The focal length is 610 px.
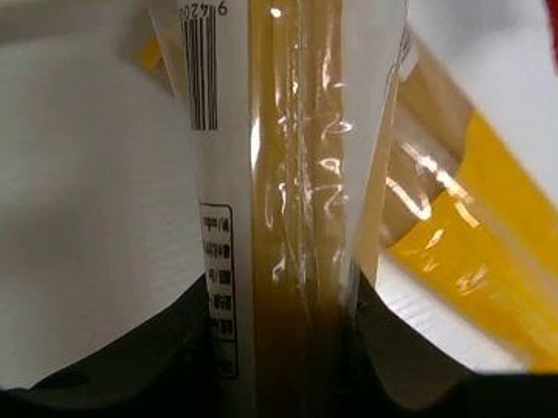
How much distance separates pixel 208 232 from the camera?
104mm

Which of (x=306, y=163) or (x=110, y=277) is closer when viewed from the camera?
(x=306, y=163)

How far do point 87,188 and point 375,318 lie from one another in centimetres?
13.3

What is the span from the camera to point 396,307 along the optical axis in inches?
11.11

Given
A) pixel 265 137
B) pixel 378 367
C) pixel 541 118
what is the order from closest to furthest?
pixel 378 367
pixel 265 137
pixel 541 118

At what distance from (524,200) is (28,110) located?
0.227 m

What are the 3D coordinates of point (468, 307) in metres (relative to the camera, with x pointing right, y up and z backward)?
(0.092, -0.047, -0.290)

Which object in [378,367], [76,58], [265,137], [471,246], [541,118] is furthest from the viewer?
[541,118]

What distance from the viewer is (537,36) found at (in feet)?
1.104

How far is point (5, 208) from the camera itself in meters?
0.191

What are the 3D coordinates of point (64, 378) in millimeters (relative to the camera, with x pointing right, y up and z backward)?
(-27, -21, -78)

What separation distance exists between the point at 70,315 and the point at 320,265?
0.413 feet

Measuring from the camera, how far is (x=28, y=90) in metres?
0.194

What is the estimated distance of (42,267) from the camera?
0.651ft

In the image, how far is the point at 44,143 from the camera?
19.7 cm

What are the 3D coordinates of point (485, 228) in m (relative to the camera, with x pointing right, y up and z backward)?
(0.096, -0.009, -0.279)

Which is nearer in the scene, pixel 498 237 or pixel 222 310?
pixel 222 310

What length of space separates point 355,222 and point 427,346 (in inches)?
1.16

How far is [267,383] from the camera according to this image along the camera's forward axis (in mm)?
103

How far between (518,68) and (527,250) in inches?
4.06

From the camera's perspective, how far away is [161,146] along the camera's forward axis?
21.8 cm

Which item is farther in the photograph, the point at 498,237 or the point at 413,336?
the point at 498,237
